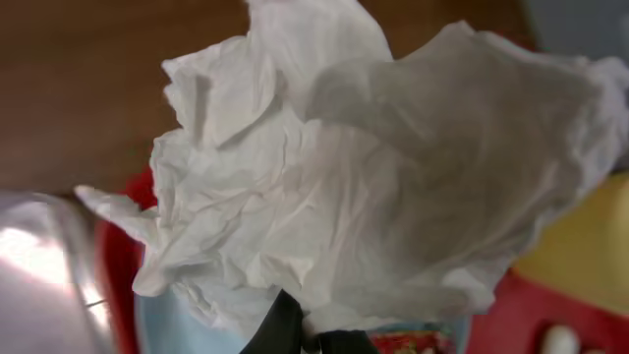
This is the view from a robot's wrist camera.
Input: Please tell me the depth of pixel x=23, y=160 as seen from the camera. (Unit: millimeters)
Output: 172 mm
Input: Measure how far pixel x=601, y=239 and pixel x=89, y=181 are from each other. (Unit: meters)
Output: 0.252 m
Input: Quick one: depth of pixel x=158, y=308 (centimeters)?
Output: 15.8 cm
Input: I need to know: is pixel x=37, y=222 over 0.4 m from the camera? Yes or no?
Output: no
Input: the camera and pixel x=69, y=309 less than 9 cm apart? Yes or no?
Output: no
